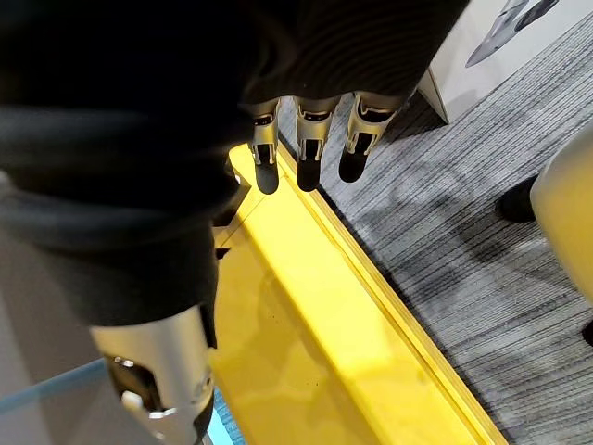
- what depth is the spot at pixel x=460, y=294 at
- 52 cm or so.
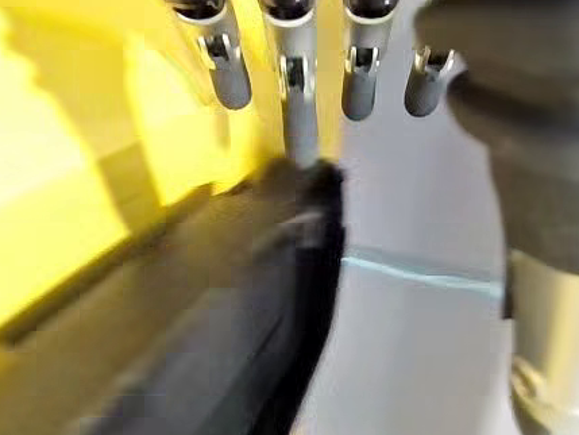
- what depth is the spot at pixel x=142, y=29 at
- 13 cm or so.
